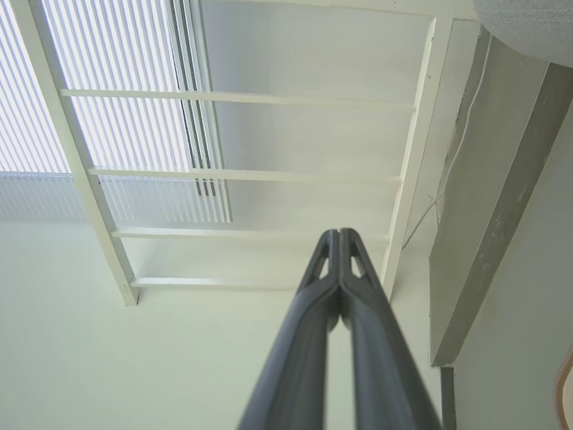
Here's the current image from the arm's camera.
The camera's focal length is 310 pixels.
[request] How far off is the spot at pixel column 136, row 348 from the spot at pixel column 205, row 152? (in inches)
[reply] ~26 inches
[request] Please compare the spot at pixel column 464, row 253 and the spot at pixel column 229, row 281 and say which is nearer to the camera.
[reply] The spot at pixel column 464, row 253
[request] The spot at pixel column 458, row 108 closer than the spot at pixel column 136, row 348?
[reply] Yes
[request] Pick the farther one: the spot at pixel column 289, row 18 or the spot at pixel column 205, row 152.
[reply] The spot at pixel column 205, row 152
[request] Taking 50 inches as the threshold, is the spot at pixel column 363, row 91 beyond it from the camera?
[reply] No
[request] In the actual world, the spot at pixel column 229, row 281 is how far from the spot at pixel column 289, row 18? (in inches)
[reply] ~31 inches
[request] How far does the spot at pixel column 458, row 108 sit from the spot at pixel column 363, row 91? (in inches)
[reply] ~11 inches
